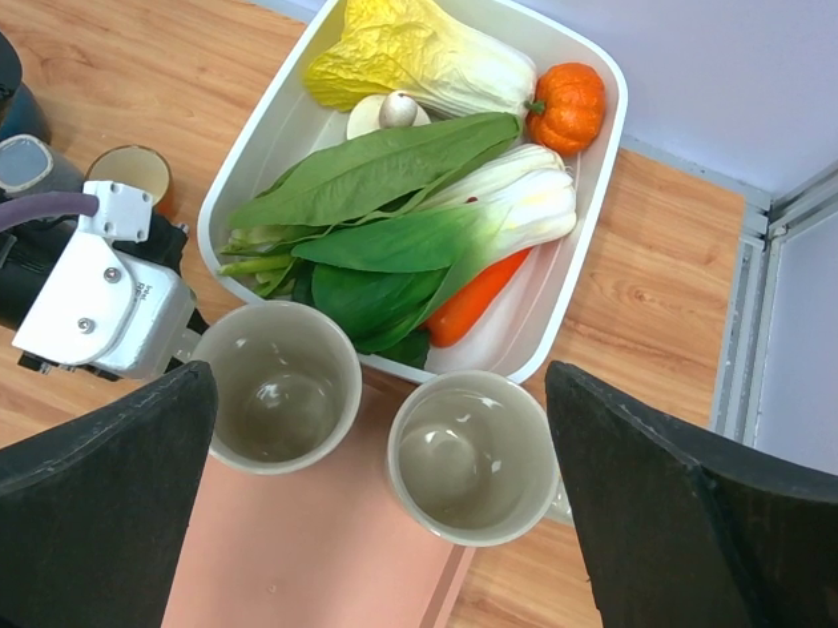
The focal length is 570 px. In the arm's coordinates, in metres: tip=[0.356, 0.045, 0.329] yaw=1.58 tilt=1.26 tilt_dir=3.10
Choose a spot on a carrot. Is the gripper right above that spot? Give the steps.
Carrot: at (460, 312)
Going straight down, the gripper lands at: (325, 477)
Offset right in the picture ≈ 0.100 m
Offset up in the picture ≈ 0.124 m
Picture right, in the arm's axes = (cos(yaw), sin(yaw)) = (cos(1.58), sin(1.58)) = (-0.009, 1.000)
Picture up, in the arm's axes = (-sin(yaw), cos(yaw)) = (-1.000, -0.009)
Move = offset right × picture right + offset up × picture up = 0.100 × (-0.009, 1.000) + 0.124 × (-1.000, -0.009) = (-0.125, 0.099) m
Target = tip + move = (0.356, 0.045) + (-0.125, 0.099) = (0.231, 0.144) m
Length of the move = √((-0.125)² + 0.099²) = 0.159 m
Lined up (within 0.02 m)? 0.159 ≥ 0.02, so no
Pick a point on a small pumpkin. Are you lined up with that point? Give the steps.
Small pumpkin: at (567, 108)
Going straight down, the gripper lands at: (325, 477)
Offset right in the picture ≈ 0.193 m
Offset up in the picture ≈ 0.301 m
Picture right, in the arm's axes = (cos(yaw), sin(yaw)) = (cos(1.58), sin(1.58)) = (-0.009, 1.000)
Picture up, in the arm's axes = (-sin(yaw), cos(yaw)) = (-1.000, -0.009)
Move = offset right × picture right + offset up × picture up = 0.193 × (-0.009, 1.000) + 0.301 × (-1.000, -0.009) = (-0.303, 0.190) m
Target = tip + move = (0.356, 0.045) + (-0.303, 0.190) = (0.053, 0.235) m
Length of the move = √((-0.303)² + 0.190²) = 0.358 m
Lined up (within 0.02 m)? 0.358 ≥ 0.02, so no
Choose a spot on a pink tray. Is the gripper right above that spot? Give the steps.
Pink tray: at (307, 555)
Going straight down, the gripper lands at: (325, 477)
Offset right in the picture ≈ -0.010 m
Offset up in the picture ≈ -0.053 m
Picture right, in the arm's axes = (cos(yaw), sin(yaw)) = (cos(1.58), sin(1.58)) = (-0.009, 1.000)
Picture up, in the arm's axes = (-sin(yaw), cos(yaw)) = (-1.000, -0.009)
Move = offset right × picture right + offset up × picture up = -0.010 × (-0.009, 1.000) + (-0.053) × (-1.000, -0.009) = (0.053, -0.010) m
Target = tip + move = (0.356, 0.045) + (0.053, -0.010) = (0.409, 0.035) m
Length of the move = √(0.053² + (-0.010)²) = 0.054 m
Lined up (within 0.02 m)? 0.054 ≥ 0.02, so no
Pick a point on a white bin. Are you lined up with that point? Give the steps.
White bin: at (291, 128)
Going straight down, the gripper lands at: (325, 477)
Offset right in the picture ≈ -0.042 m
Offset up in the picture ≈ 0.290 m
Picture right, in the arm's axes = (cos(yaw), sin(yaw)) = (cos(1.58), sin(1.58)) = (-0.009, 1.000)
Picture up, in the arm's axes = (-sin(yaw), cos(yaw)) = (-1.000, -0.009)
Move = offset right × picture right + offset up × picture up = -0.042 × (-0.009, 1.000) + 0.290 × (-1.000, -0.009) = (-0.290, -0.045) m
Target = tip + move = (0.356, 0.045) + (-0.290, -0.045) = (0.066, 0.000) m
Length of the move = √((-0.290)² + (-0.045)²) = 0.293 m
Lined up (within 0.02 m)? 0.293 ≥ 0.02, so no
